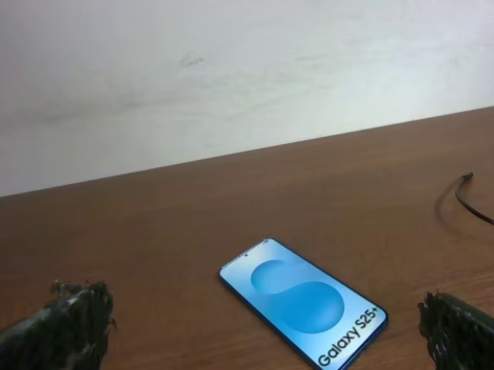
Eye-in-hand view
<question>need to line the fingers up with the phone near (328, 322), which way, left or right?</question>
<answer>Right</answer>
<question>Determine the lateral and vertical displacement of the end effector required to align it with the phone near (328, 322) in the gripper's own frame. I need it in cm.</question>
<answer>Right: 4.5 cm, then down: 15.1 cm</answer>
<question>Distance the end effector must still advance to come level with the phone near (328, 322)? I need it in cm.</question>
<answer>Roughly 13.3 cm</answer>
